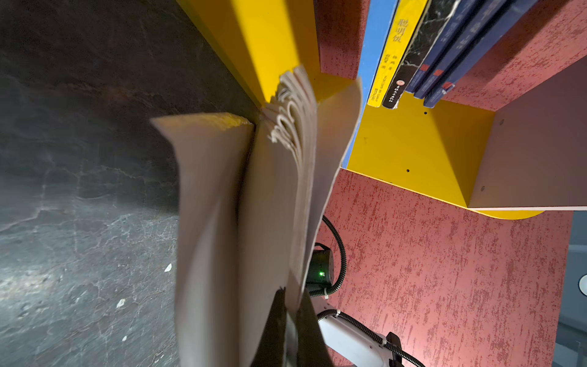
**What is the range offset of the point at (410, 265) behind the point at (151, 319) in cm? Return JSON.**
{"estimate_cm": 55.5}

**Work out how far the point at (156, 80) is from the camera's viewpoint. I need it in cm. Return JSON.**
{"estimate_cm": 15.0}

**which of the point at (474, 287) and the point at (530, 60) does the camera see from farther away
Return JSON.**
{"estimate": "point at (474, 287)"}

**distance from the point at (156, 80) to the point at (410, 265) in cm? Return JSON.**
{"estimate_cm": 90.2}

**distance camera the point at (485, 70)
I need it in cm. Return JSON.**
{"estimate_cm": 42.4}

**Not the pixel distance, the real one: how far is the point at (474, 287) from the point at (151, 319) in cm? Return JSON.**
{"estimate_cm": 96.3}

